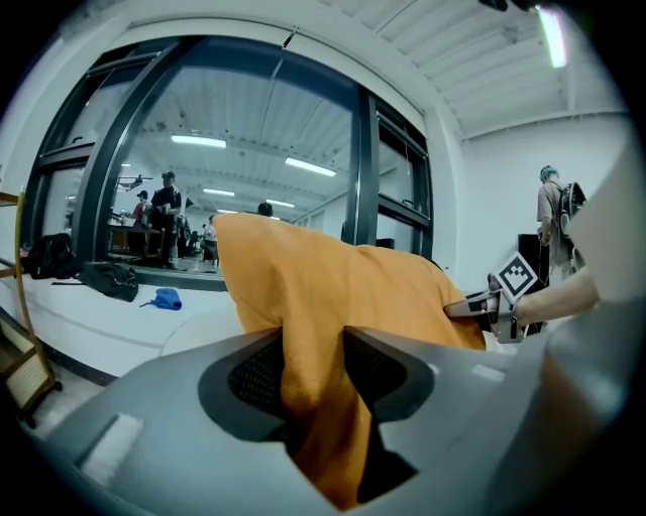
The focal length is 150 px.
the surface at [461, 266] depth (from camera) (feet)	3.9
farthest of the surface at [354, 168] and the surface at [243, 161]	surface at [243, 161]
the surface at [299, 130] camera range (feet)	7.6
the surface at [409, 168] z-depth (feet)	4.9
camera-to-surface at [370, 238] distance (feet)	3.0
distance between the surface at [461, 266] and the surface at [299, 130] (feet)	10.5
